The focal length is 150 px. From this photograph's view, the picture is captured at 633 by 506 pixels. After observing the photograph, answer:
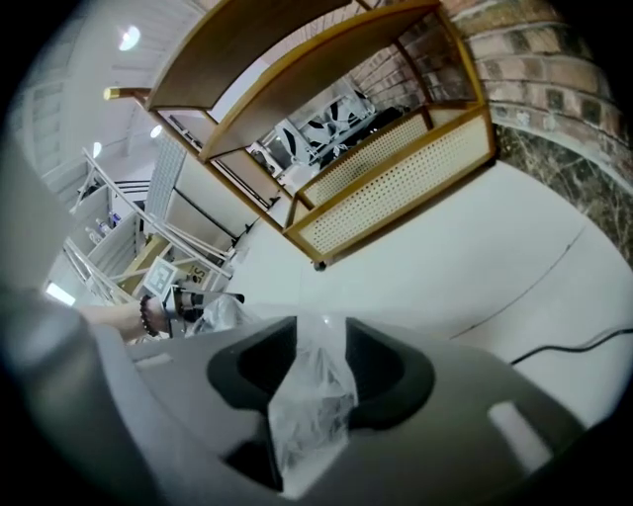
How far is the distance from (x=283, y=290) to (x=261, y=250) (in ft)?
1.972

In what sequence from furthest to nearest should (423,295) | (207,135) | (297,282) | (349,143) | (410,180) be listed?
(207,135)
(349,143)
(297,282)
(410,180)
(423,295)

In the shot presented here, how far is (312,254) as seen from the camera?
436 mm

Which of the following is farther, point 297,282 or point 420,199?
point 297,282

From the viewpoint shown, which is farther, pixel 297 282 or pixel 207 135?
pixel 207 135

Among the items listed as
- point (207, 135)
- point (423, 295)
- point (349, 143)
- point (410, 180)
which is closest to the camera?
point (423, 295)

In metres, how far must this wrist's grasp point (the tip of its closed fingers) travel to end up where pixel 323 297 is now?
0.328

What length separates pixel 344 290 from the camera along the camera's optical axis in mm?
392

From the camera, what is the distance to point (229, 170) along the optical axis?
4.982 ft

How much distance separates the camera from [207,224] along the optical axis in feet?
6.711

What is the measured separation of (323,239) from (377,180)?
7.84 inches

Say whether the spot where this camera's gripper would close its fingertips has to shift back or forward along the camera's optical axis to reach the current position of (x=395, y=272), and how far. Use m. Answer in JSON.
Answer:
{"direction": "forward", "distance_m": 0.219}

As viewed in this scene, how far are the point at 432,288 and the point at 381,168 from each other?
10.53 inches

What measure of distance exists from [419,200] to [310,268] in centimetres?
41.5

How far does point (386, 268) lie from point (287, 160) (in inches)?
193.86

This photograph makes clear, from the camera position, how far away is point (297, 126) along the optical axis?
866 millimetres

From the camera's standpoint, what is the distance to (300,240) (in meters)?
0.401

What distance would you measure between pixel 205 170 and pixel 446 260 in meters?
2.310

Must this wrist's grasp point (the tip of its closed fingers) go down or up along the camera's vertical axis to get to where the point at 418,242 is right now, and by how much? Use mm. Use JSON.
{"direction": "up", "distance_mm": 67}

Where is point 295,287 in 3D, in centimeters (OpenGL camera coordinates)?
(-8.8, -14.4, -54.1)

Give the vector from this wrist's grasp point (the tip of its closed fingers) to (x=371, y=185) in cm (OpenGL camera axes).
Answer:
(12.4, 19.4, -20.2)

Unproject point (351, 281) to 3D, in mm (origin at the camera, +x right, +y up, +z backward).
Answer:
(89, -89, -396)

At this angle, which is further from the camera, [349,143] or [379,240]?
[349,143]

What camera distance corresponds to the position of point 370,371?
2.58 inches

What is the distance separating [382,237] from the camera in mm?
411

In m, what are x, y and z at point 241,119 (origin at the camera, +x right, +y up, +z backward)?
(-0.152, 0.256, -0.221)

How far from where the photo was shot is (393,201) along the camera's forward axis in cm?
33.1
